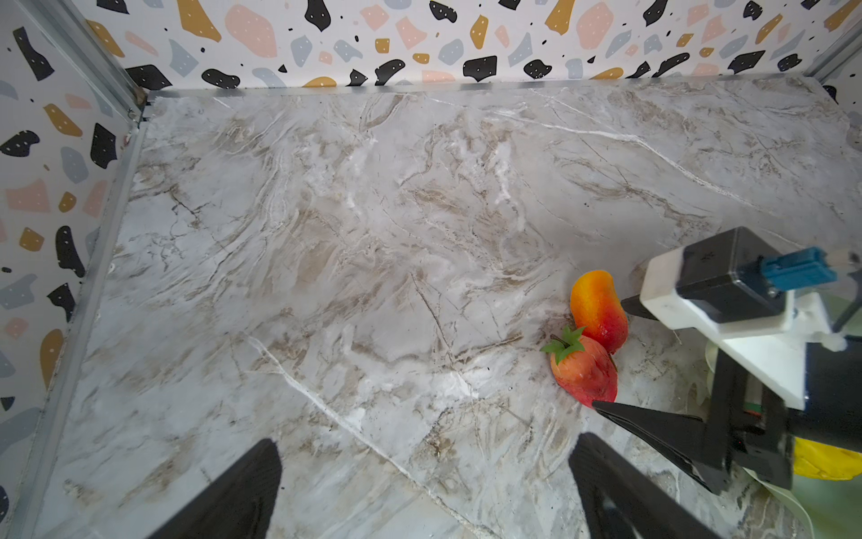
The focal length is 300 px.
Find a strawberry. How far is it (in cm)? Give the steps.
Pixel: (582, 364)
Opposite edges: (557, 381), (609, 354)
Size in pixels = sqrt((609 - 557)**2 + (381 - 354)**2) = 59 px
Physical size ~ 5.3 cm
Distance from the camera = focal length * physical size / size in pixels = 300 * 5.3 / 59 = 26.9 cm
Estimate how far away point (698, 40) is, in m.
0.51
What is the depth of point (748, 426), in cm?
16.3
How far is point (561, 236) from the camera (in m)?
0.38
